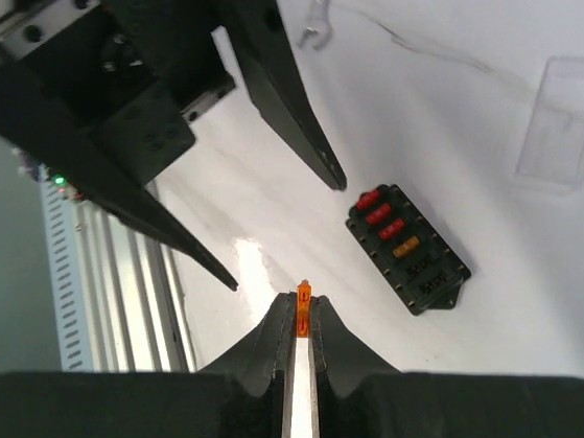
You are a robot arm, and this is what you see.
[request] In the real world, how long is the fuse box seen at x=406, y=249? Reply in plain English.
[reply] I make the fuse box seen at x=406, y=249 about 10.5 centimeters.
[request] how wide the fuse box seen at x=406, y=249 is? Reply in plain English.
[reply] Something like 4.9 centimeters.
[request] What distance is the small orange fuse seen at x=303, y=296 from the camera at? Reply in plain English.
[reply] 13.7 centimeters.
